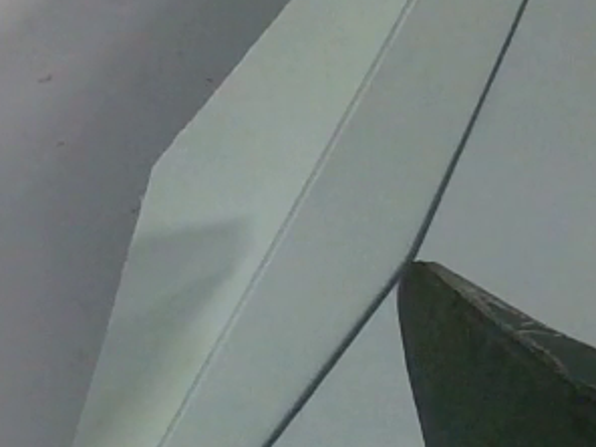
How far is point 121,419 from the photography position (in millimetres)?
193

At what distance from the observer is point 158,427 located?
0.639 ft

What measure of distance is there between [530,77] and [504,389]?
9.7cm

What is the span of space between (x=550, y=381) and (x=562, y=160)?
0.106 meters

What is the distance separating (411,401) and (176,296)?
0.195 feet

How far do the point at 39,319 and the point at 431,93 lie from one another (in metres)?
0.097

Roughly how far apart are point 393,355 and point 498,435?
0.290 ft

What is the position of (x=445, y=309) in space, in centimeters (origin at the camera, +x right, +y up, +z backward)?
(2.1, -1.2, -13.3)

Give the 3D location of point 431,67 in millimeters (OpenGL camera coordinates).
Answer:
(27, 33, -186)

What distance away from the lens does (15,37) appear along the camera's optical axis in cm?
16.8

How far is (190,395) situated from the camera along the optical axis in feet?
0.637

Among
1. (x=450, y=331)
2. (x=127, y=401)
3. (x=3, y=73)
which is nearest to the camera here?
(x=450, y=331)

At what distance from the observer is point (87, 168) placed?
0.582ft

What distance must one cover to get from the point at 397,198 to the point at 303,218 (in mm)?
21

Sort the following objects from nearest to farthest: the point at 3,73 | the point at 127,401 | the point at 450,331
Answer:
the point at 450,331 → the point at 3,73 → the point at 127,401

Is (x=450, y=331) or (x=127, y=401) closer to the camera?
(x=450, y=331)

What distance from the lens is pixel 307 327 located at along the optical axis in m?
0.195

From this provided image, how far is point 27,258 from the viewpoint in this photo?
0.180 meters

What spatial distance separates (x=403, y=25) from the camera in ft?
0.598

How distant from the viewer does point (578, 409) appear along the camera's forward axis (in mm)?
92

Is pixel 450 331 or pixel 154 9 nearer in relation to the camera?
pixel 450 331

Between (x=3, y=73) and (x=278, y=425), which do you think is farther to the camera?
(x=278, y=425)

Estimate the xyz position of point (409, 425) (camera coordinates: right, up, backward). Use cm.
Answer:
(2.4, -4.6, -20.6)
